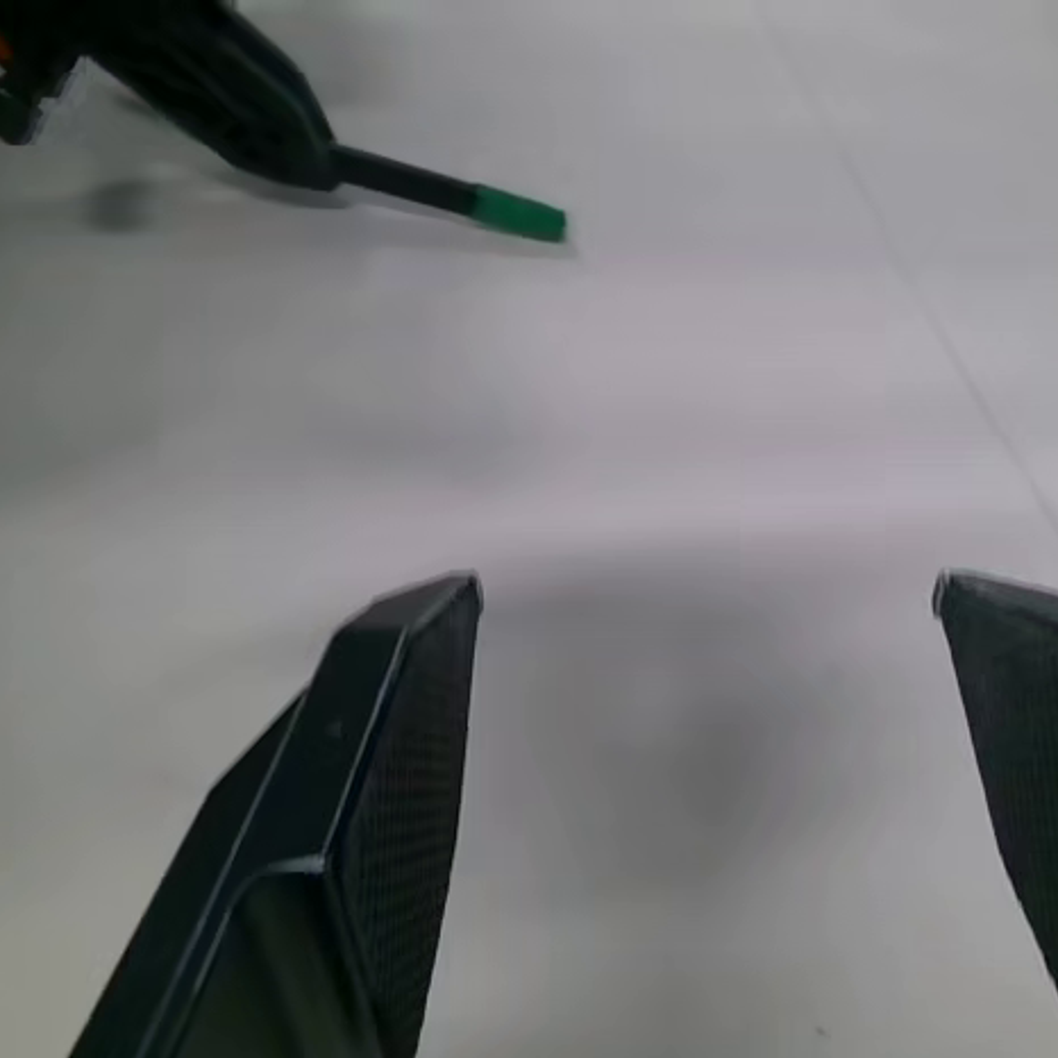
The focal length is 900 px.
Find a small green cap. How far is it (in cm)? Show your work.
Pixel: (511, 214)
Endpoints: (475, 203), (567, 230)
Apparent size = √((567 - 475)² + (230 - 203)²) = 96 px
Physical size ≈ 3.3 cm
Depth = focal length × physical size / apparent size = 900 × 3.3 / 96 = 30.9 cm
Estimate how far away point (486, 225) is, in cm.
31.0
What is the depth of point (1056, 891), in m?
0.075
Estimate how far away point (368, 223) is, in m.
0.294
